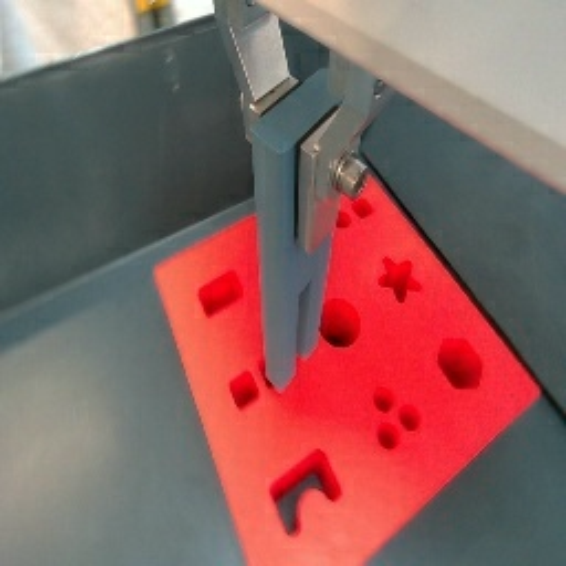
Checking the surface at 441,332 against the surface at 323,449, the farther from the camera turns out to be the surface at 441,332.
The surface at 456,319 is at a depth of 284 mm.
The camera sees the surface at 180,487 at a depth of 273 mm.
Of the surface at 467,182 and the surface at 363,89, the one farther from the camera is the surface at 467,182.
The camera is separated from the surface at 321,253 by 168 mm.
